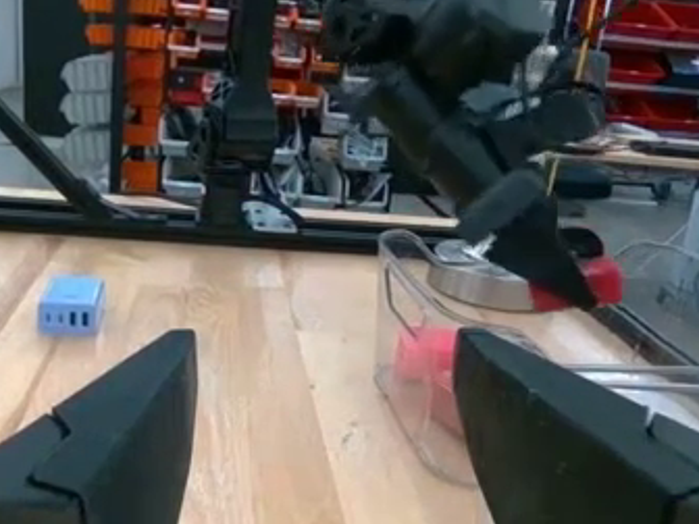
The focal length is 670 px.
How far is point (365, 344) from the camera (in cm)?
55.5
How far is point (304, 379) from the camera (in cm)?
49.0
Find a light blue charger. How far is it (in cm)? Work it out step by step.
Pixel: (73, 302)
Edge pixels: (38, 306), (105, 306)
Size in pixels = 105 - 38 = 67 px
True size: about 5.0 cm
Depth = focal length * true size / size in pixels = 670 * 5.0 / 67 = 50.0 cm
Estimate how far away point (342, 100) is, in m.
2.30
